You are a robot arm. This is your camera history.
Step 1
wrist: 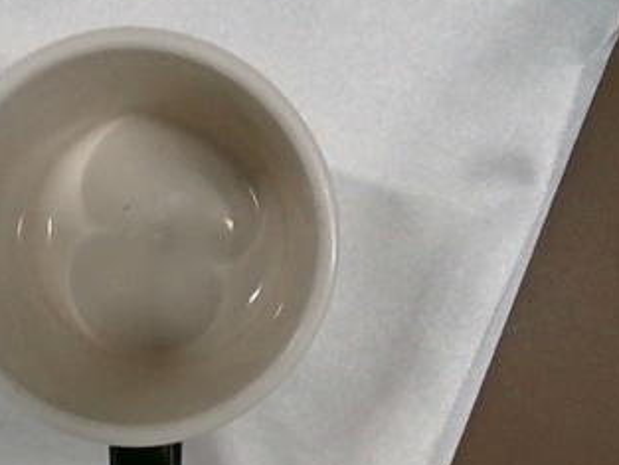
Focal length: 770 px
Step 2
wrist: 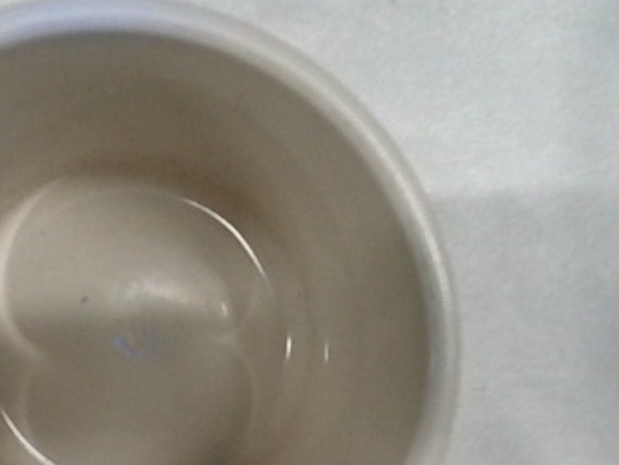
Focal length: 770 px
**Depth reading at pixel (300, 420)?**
17.5 cm.

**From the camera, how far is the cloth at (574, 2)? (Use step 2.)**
27.7 cm.

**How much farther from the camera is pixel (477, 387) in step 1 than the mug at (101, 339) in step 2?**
9.4 cm.

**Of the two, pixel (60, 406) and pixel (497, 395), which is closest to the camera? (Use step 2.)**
Pixel (60, 406).

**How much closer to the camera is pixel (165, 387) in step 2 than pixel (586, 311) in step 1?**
10.0 cm.

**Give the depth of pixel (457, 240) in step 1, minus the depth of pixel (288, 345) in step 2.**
8.2 cm.

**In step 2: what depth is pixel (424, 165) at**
27.0 cm.

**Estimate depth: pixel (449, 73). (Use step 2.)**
27.3 cm.

